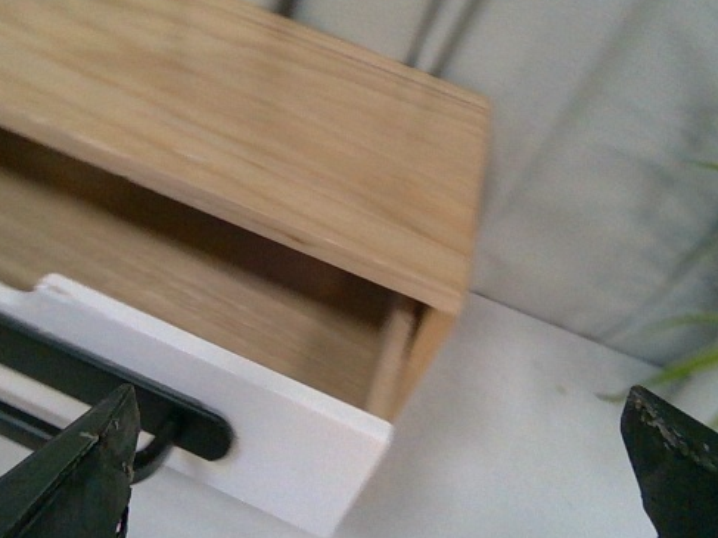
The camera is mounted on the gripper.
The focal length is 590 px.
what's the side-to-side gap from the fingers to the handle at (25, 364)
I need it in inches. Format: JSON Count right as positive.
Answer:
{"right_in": -5.0}
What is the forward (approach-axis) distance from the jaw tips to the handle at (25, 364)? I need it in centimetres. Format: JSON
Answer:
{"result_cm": 10.9}
